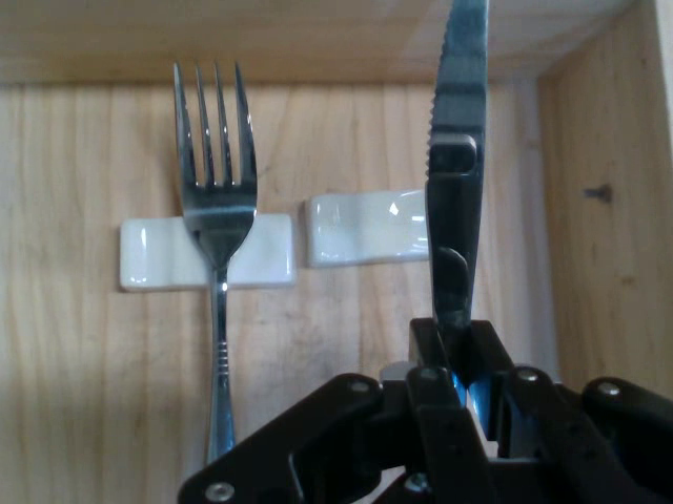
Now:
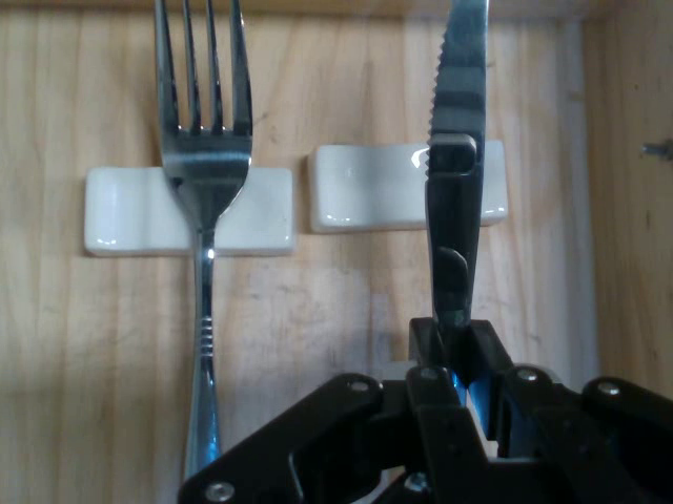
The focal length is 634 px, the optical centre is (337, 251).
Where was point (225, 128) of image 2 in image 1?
[234, 183]
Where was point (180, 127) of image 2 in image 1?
[197, 183]
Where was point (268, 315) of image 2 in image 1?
[274, 338]
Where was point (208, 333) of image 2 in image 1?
[224, 355]
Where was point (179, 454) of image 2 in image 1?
[201, 458]
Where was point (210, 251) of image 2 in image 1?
[224, 285]
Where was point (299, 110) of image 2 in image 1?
[296, 164]
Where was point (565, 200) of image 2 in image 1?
[526, 233]
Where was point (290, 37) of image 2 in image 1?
[288, 102]
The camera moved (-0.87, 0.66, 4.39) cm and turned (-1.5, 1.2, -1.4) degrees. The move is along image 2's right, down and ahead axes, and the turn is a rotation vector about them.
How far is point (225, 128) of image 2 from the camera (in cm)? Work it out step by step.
Match in image 1: (234, 183)
Lens distortion: small
With the camera's turn undone = (234, 183) rotated by (1.5, -1.2, 1.4) degrees = (222, 163)
Disparity in y = 163 − 128 = 35 px
Pixels from centre = 163 − 251 = -88 px
Depth = (focal length × move down − pixels from centre × move ahead) ÷ disparity = (634 × 0.66 − (-88) × 4.39) ÷ 35 = (418.44 − (-386.32)) ÷ 35 = 804.76 ÷ 35 = 23.0 cm
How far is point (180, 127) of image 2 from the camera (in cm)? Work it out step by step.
Match in image 1: (197, 183)
Lens distortion: small
With the camera's turn undone = (197, 183) rotated by (1.5, -1.2, 1.4) degrees = (184, 162)
Disparity in y = 162 − 127 = 35 px
Pixels from centre = 162 − 251 = -89 px
Depth = (focal length × move down − pixels from centre × move ahead) ÷ disparity = (634 × 0.66 − (-89) × 4.39) ÷ 35 = (418.44 − (-390.71)) ÷ 35 = 809.15 ÷ 35 = 23.1 cm
